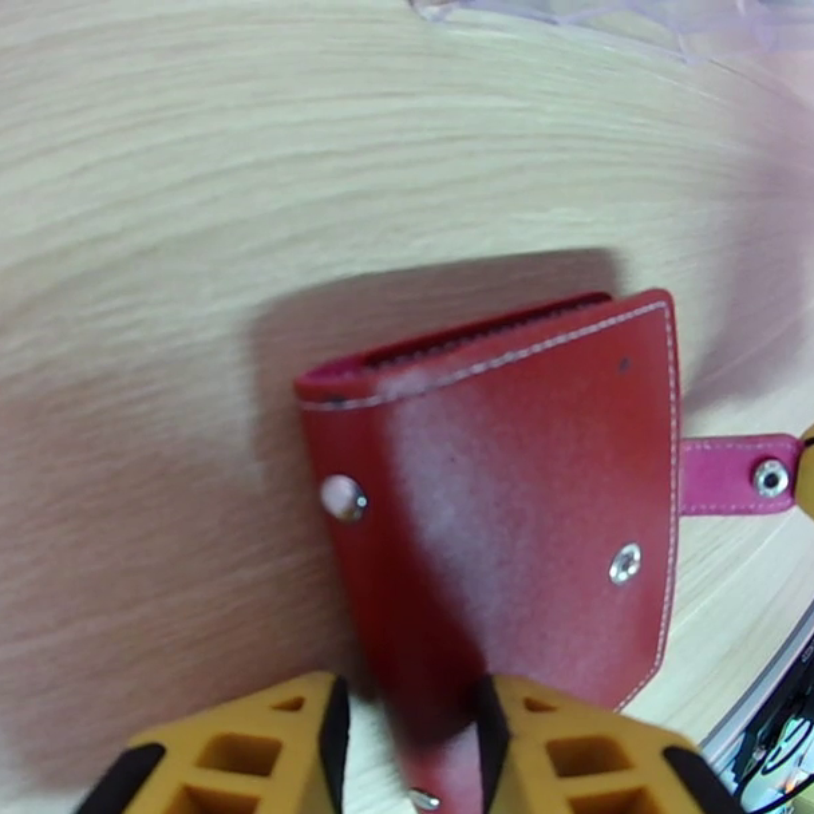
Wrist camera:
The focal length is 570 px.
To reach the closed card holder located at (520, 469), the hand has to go right.
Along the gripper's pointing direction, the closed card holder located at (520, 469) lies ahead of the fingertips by 1.5cm.
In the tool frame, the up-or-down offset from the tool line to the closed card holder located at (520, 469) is 3.8cm up.
